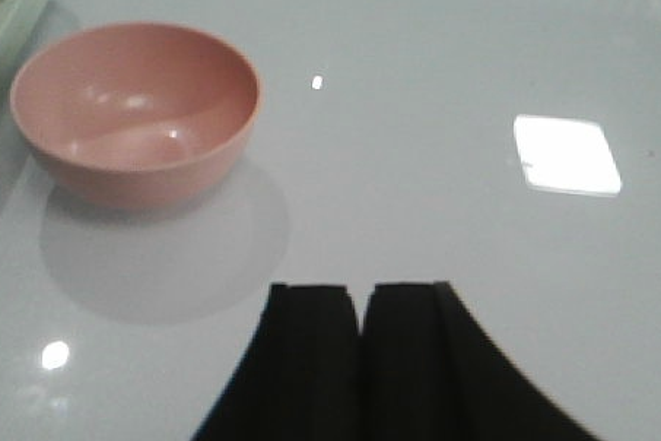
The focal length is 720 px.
Q: What's the distance to the pink bowl from the camera position? Use centimetres. Answer in a sentence.
A: The pink bowl lies at roughly 43.8 centimetres from the camera.
Q: In the real world, how wide is the pink bowl? Use centimetres. Answer in a sentence.
A: The true width of the pink bowl is 12.4 centimetres.
